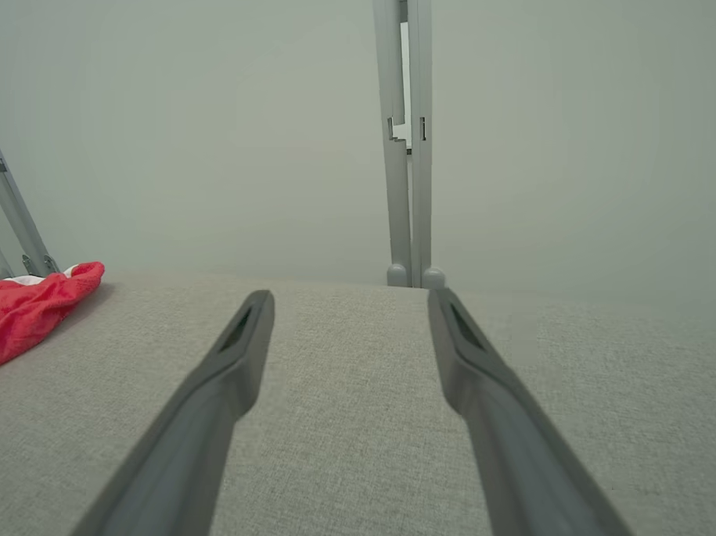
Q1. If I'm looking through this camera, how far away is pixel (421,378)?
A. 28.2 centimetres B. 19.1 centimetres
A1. A

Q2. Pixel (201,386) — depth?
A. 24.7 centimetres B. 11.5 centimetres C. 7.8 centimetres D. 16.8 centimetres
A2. C

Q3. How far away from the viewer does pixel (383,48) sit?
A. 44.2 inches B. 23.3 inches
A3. B

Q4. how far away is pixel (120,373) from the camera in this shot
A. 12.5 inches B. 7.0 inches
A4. A

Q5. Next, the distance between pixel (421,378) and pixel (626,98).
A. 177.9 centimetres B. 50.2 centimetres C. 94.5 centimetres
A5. B

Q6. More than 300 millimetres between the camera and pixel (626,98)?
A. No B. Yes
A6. B

